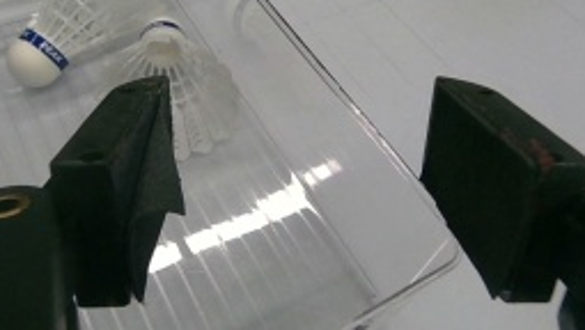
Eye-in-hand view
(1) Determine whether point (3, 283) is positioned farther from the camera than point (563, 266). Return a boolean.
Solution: False
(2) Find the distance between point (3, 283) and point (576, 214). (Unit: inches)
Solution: 3.3 inches.
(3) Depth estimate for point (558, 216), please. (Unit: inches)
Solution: 3.2 inches.
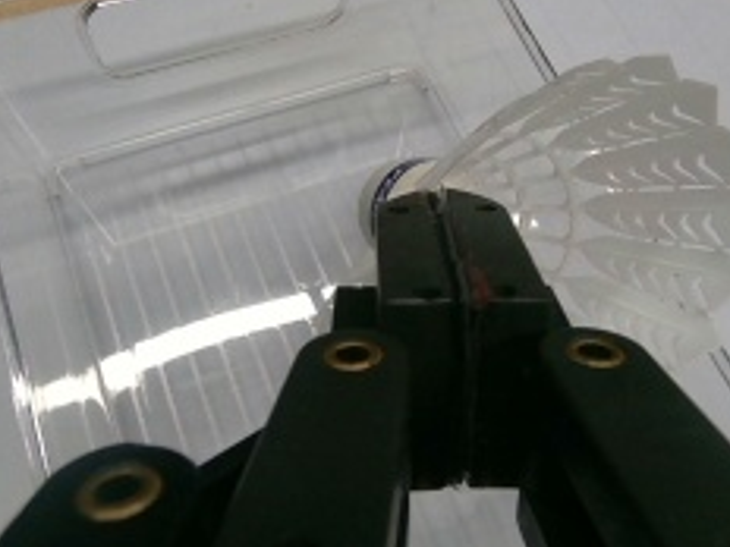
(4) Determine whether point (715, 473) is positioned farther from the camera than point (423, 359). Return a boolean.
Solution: False
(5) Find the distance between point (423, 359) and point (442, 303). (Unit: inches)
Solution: 0.3 inches.
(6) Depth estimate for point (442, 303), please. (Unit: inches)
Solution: 3.5 inches.
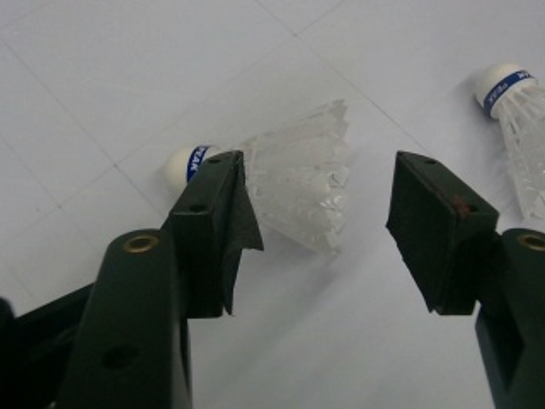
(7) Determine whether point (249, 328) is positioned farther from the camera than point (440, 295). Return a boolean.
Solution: True
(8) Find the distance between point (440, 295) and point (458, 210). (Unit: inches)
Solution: 0.8 inches.
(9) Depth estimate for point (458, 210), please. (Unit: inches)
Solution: 3.1 inches.
